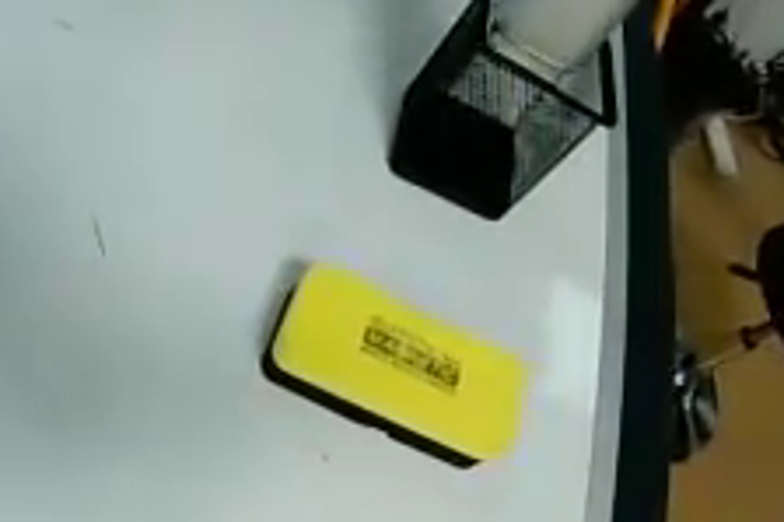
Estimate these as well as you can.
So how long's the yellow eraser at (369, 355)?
Around 11.4 centimeters.
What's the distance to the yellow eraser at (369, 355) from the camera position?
Around 30.4 centimeters.
